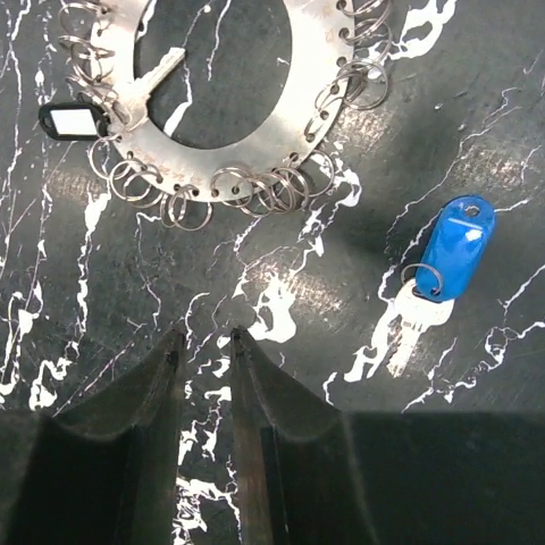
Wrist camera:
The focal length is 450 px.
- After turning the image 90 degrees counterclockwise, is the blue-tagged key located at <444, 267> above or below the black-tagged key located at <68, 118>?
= above
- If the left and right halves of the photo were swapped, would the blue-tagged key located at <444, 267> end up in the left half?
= yes
